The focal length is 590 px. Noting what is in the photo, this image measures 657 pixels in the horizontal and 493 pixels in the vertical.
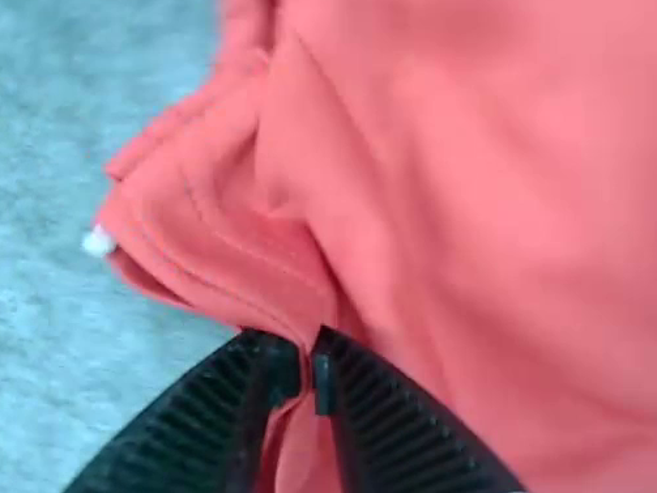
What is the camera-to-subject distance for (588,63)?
0.134 meters

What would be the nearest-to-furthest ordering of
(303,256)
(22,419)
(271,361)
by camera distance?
(271,361) → (303,256) → (22,419)

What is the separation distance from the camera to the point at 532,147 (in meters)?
0.141

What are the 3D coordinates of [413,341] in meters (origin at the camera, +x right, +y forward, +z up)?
(0.023, 0.157, -0.025)

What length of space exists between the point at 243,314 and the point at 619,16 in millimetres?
107

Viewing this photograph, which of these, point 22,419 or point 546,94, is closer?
point 546,94

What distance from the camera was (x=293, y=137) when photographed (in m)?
0.137

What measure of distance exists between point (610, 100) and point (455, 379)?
3.23 inches

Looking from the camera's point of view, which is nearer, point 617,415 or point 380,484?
point 380,484

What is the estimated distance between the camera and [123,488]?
84mm

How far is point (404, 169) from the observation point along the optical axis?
0.144m

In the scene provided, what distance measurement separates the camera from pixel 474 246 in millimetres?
148

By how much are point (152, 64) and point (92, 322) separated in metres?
0.072

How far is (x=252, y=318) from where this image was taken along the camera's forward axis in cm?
13.9

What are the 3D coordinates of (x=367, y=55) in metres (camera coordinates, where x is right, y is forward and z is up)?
(0.009, 0.134, 0.043)

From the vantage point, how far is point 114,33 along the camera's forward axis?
0.134 metres

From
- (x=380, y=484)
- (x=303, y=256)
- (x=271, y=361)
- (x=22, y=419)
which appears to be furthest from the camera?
(x=22, y=419)

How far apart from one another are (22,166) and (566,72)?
0.426 feet

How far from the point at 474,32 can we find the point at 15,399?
15.9cm

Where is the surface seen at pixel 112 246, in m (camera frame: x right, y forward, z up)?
(-0.051, 0.143, 0.000)

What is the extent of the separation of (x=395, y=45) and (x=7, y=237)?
0.352ft

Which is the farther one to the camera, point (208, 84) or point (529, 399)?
point (529, 399)

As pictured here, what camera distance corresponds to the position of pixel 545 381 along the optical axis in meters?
0.164
